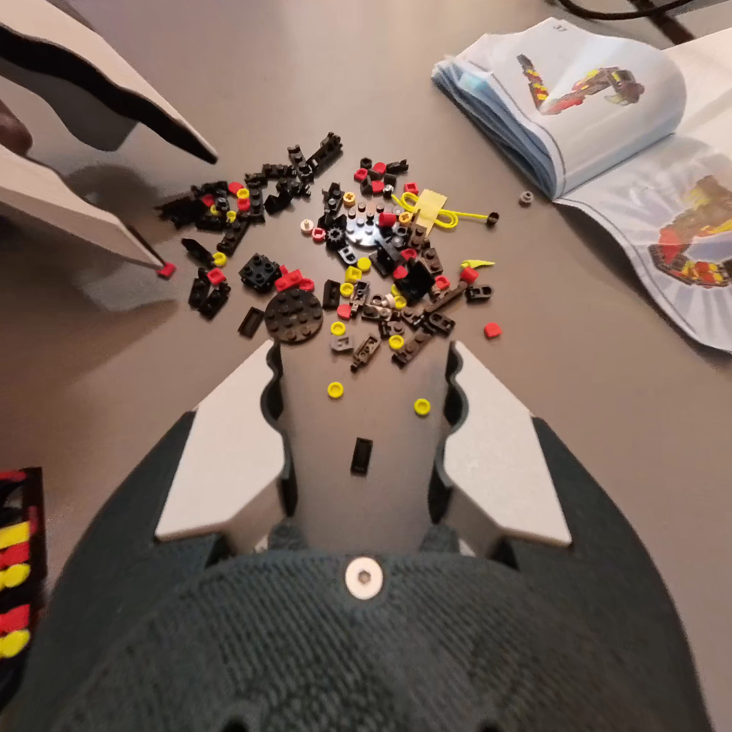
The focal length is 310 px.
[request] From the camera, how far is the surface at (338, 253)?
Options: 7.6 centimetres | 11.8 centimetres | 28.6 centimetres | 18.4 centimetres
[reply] 18.4 centimetres
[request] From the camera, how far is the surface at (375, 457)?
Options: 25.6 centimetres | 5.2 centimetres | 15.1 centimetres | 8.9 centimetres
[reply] 15.1 centimetres
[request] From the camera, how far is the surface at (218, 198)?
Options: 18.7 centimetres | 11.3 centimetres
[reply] 18.7 centimetres
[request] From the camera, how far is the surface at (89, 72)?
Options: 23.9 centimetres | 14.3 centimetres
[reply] 14.3 centimetres
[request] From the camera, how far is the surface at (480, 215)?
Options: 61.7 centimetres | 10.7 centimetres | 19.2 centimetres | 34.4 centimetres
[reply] 19.2 centimetres
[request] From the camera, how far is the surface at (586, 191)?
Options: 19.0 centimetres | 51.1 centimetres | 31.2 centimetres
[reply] 19.0 centimetres
